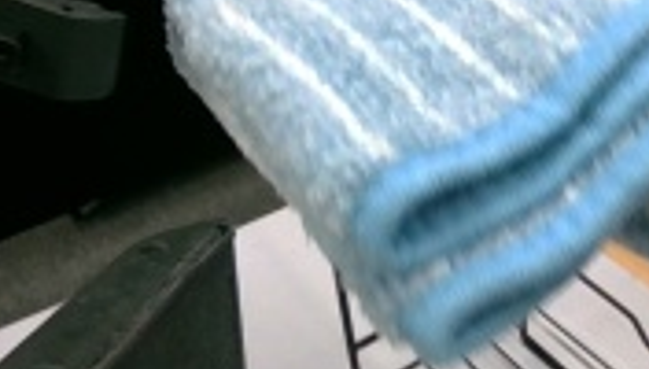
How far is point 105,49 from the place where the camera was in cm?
20.7

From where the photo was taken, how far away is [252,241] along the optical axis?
21.94 inches

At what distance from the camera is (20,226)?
1.571 metres

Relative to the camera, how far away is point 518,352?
438mm

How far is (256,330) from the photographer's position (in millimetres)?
487

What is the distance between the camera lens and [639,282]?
0.465m

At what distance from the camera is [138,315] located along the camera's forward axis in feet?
0.258

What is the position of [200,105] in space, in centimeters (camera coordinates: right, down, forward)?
(-23.0, -15.3, 163.7)

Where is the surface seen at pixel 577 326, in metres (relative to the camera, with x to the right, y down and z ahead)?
(0.146, 0.083, 0.447)

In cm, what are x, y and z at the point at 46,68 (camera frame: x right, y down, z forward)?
(-6.4, -2.7, 20.5)

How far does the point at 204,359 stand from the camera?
9.0 cm

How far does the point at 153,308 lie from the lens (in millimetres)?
80
